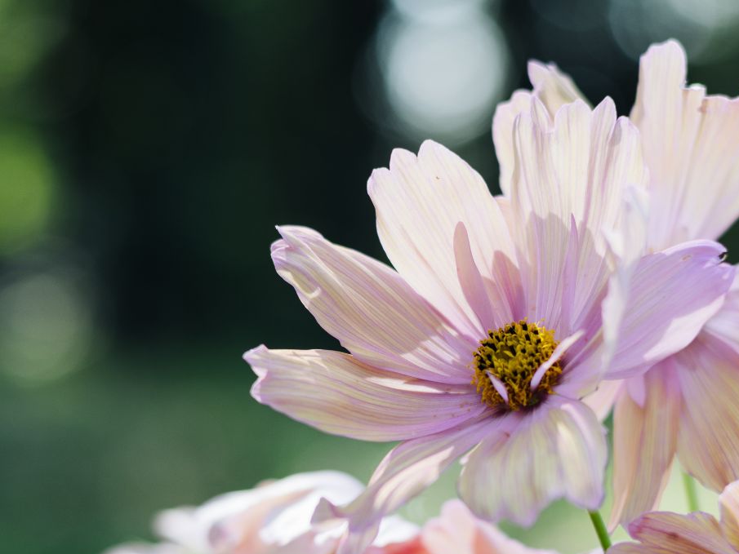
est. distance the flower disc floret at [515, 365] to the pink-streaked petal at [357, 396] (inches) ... 0.9
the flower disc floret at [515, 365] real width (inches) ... 0.6
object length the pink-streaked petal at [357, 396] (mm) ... 35
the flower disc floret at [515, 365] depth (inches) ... 9.4
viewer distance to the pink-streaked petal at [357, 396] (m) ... 0.233
